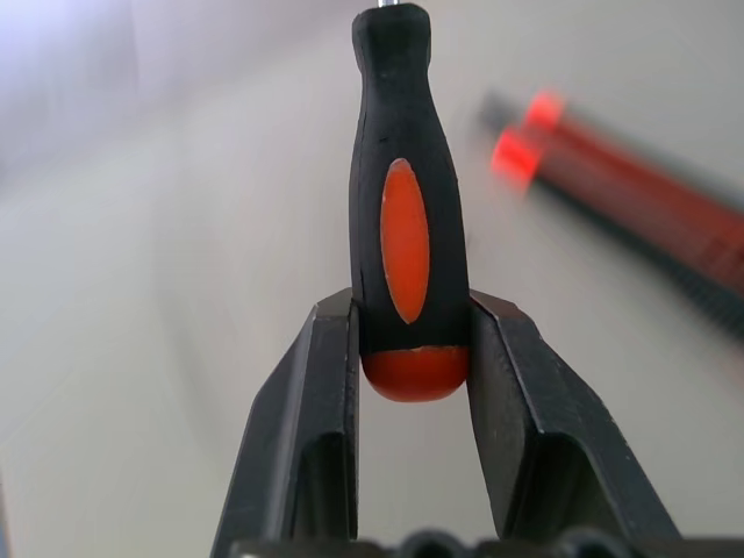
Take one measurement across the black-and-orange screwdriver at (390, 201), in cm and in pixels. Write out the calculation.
True span ≈ 2.0 cm
Opposite edges: (350, 205), (458, 195)
Span in pixels = √((458 - 350)² + (205 - 195)²) = 108 px
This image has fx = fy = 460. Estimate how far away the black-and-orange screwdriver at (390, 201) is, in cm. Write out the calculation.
Depth = focal length × true span / span in pixels = 460 × 2.0 / 108 = 8.5 cm
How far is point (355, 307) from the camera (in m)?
0.086
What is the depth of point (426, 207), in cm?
8.3
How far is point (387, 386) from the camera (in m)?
0.083
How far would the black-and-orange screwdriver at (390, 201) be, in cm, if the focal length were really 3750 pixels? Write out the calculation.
Depth = focal length × true span / span in pixels = 3750 × 2.0 / 108 = 69.4 cm
